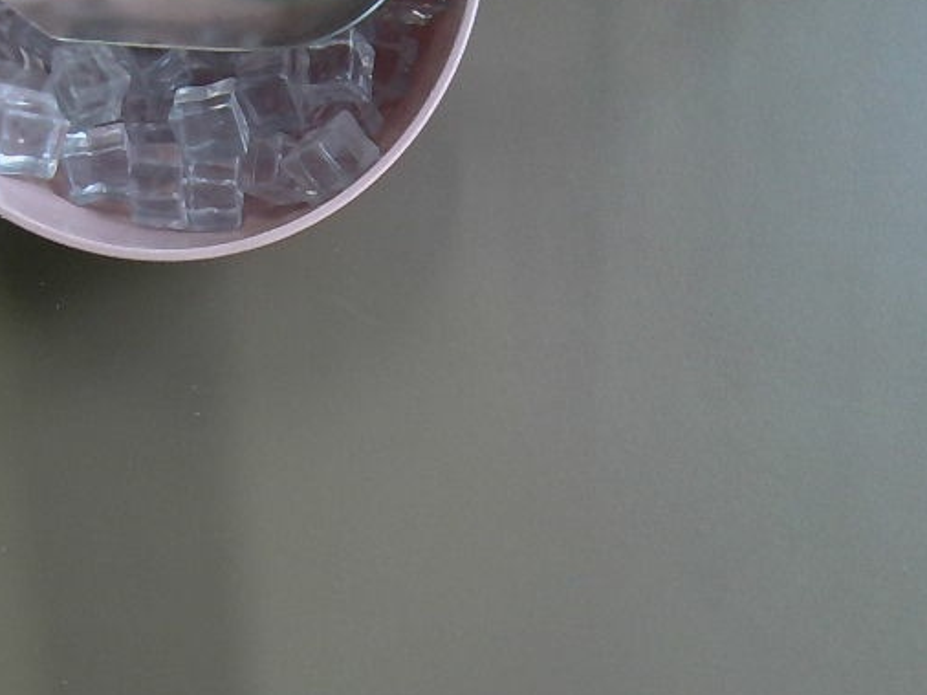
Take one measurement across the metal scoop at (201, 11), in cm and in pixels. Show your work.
True size ≈ 11.8 cm
Edge pixels: (15, 11), (370, 11)
Apparent size = 370 − 15 = 355 px
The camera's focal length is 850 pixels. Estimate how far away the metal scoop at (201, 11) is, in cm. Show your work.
Depth = focal length × true size / apparent size = 850 × 11.8 / 355 = 28.3 cm
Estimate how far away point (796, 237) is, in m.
0.357
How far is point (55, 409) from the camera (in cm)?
36.3
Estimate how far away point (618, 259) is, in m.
0.357
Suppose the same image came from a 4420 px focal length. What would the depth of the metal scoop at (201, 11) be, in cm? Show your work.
Depth = focal length × true size / apparent size = 4420 × 11.8 / 355 = 146.9 cm
